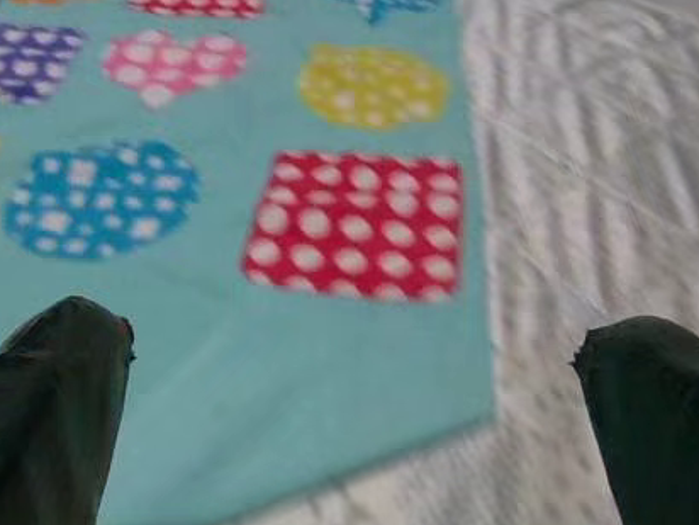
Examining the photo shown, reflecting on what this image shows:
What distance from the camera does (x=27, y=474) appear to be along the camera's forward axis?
0.062 m

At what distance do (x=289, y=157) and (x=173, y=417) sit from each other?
0.749 ft

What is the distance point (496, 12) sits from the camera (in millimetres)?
691

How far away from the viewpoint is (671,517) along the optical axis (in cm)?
8.1

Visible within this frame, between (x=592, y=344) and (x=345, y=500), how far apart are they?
0.780ft

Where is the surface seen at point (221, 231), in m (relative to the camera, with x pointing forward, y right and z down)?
(0.438, -0.082, -0.019)

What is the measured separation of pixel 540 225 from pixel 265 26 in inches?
12.87

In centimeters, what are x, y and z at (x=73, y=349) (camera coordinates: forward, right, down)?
(7.8, -3.2, 1.0)

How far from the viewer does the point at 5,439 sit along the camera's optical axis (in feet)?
0.197

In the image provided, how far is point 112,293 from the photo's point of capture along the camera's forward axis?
0.396m

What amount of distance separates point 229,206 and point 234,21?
0.872ft

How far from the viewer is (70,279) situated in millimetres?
402

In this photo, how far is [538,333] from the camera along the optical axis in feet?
1.311

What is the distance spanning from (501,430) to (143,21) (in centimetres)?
49.7

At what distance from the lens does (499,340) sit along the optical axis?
0.394m

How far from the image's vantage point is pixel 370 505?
31.6 centimetres

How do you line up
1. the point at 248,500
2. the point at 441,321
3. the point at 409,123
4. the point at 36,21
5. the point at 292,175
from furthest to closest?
the point at 36,21
the point at 409,123
the point at 292,175
the point at 441,321
the point at 248,500

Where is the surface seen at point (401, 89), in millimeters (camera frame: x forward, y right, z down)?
(575, 41, -139)

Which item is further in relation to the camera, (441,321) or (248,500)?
(441,321)

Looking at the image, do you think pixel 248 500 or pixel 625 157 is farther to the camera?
pixel 625 157

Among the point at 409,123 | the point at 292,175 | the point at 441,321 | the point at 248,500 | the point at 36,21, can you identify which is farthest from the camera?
the point at 36,21
